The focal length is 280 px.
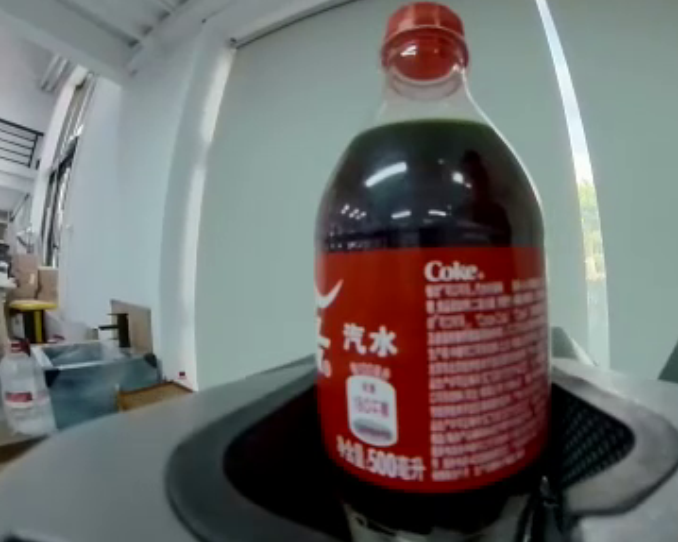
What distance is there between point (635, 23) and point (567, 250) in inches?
42.34

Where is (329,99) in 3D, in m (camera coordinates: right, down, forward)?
(-0.080, -0.762, 1.176)

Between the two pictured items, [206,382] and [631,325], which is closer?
[631,325]

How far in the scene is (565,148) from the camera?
689 mm

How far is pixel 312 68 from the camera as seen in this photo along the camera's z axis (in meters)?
1.242

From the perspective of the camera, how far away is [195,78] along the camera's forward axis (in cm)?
145.9

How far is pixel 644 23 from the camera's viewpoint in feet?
1.449

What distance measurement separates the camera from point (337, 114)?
3.773 ft

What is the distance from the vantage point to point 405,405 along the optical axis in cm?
7.7

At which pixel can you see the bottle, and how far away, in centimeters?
(437, 355), 7.2 centimeters

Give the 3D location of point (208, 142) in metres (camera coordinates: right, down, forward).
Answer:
(-0.779, -0.697, 1.569)

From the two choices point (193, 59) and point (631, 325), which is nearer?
point (631, 325)

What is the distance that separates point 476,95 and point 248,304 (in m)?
1.309

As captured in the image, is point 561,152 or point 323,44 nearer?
point 561,152

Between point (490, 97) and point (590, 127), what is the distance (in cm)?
38.9

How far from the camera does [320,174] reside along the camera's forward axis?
1.176 meters

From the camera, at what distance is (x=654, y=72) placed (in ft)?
1.530

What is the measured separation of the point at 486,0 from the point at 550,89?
1.885 ft
